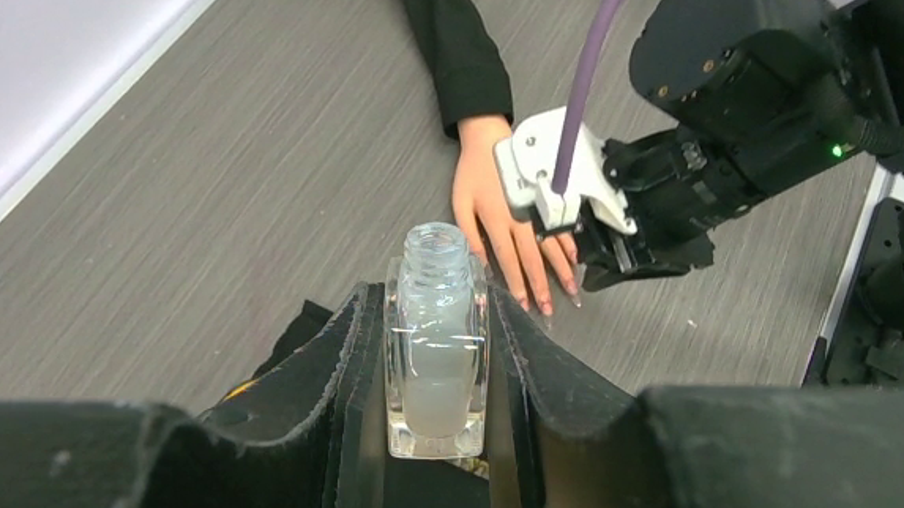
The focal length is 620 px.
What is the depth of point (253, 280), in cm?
55.4
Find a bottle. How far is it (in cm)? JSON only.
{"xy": [436, 286], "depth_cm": 11.6}
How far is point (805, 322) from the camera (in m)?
0.525
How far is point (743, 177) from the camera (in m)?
0.308
